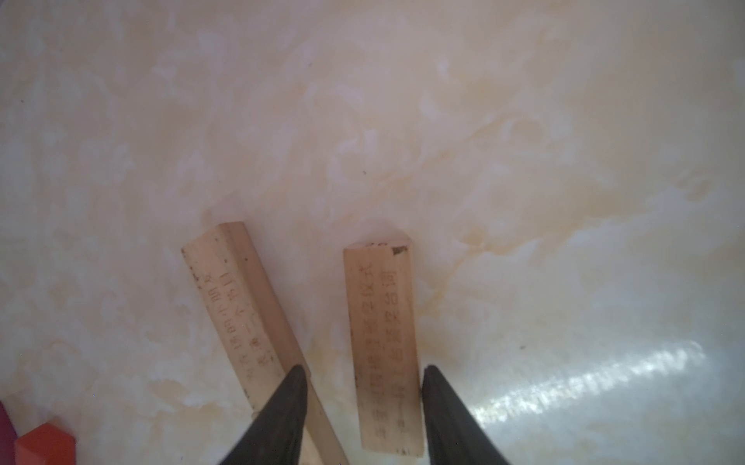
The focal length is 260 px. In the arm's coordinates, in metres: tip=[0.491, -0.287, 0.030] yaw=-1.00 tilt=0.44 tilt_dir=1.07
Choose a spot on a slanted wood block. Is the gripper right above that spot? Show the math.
Slanted wood block: at (382, 350)
Where the gripper would land: (365, 377)
Error right in the picture ≈ 0.007 m
Error up in the picture ≈ 0.013 m
Picture right, in the arm's axes = (cos(yaw), sin(yaw)) = (cos(-1.00), sin(-1.00)) = (0.540, -0.841)
Picture up, in the arm's axes = (-sin(yaw), cos(yaw)) = (0.841, 0.540)
Move = error right · picture right + error up · picture up = 0.007 · (0.540, -0.841) + 0.013 · (0.841, 0.540) = (0.015, 0.001) m
Target = tip + move = (0.491, -0.287) + (0.015, 0.001) = (0.506, -0.286) m
Distance to move = √(0.015² + 0.001²) = 0.015 m
Lined up (within 0.02 m)? 0.015 < 0.02, so yes
